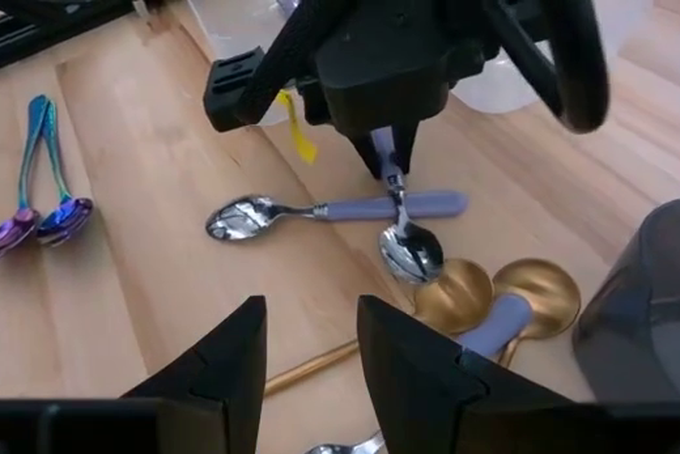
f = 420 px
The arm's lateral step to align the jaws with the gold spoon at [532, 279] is 4.8 inches right.
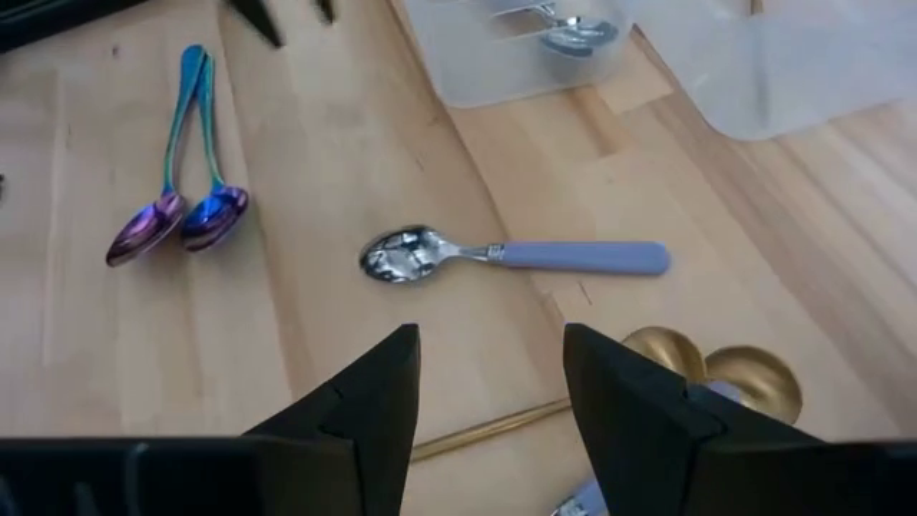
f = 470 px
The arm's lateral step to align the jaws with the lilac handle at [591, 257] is 2.4 inches right.
